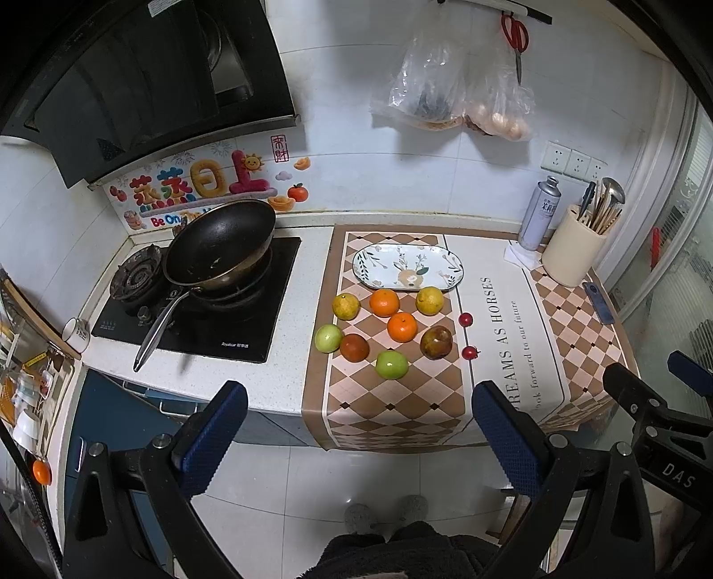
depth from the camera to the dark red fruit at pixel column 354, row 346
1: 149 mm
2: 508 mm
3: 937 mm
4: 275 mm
2
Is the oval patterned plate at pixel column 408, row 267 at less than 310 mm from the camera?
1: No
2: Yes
1
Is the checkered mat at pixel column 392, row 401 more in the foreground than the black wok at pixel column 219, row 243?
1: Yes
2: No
1
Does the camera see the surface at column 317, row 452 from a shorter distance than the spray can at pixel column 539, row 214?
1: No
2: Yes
1
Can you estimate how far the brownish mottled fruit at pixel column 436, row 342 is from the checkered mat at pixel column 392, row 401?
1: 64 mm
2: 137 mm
2
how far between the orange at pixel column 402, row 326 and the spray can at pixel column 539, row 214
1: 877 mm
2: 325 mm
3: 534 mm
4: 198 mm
3
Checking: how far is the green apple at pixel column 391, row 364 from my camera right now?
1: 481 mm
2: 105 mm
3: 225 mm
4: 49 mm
1
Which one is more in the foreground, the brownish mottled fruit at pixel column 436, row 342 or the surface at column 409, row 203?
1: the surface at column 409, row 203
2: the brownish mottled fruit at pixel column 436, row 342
2
